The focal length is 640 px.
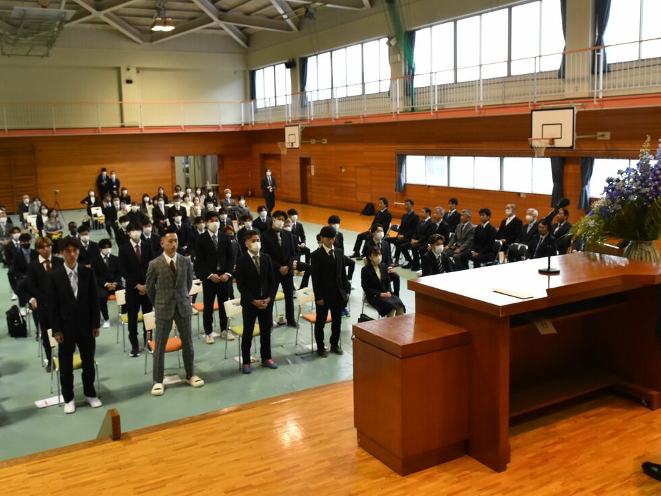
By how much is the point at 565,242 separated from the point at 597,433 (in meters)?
6.71

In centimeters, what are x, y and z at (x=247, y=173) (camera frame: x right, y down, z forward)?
(-437, -391, 3359)

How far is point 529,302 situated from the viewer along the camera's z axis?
13.7 ft

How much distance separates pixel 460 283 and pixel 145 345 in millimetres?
5347

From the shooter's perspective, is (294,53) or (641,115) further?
(294,53)

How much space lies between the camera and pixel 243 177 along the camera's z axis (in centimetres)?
3356

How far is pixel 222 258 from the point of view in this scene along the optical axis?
33.9 ft

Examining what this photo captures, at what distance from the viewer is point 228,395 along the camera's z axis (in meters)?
7.78

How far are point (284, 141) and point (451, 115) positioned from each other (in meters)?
12.6

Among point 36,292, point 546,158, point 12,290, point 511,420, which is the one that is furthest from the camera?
point 546,158

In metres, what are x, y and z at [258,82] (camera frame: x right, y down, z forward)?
(-3.64, -8.39, 32.49)

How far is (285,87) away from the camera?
99.6 ft

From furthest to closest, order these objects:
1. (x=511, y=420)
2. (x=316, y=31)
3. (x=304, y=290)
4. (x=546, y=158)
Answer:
1. (x=316, y=31)
2. (x=546, y=158)
3. (x=304, y=290)
4. (x=511, y=420)

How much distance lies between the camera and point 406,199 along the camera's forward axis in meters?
22.8

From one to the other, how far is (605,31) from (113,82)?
2218cm

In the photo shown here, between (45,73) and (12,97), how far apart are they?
1757 mm

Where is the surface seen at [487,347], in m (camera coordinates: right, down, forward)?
(1.05, 0.67, 4.29)

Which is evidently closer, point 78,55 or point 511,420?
point 511,420

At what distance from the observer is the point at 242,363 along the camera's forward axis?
28.3 feet

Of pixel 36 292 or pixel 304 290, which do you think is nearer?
pixel 36 292

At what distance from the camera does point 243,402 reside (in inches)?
296

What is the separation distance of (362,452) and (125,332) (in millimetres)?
6777

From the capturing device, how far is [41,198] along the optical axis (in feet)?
95.6
